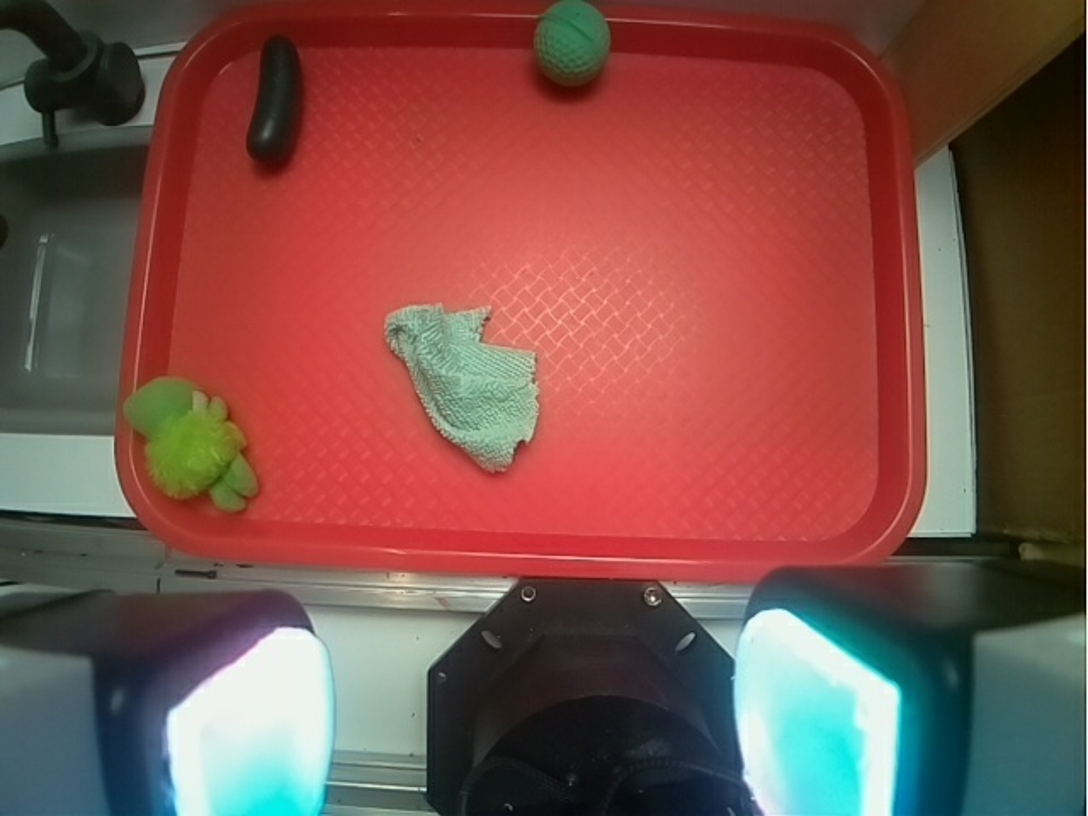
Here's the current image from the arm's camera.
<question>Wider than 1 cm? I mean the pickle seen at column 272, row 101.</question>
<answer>Yes.</answer>
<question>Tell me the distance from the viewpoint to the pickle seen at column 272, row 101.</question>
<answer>296 mm.</answer>
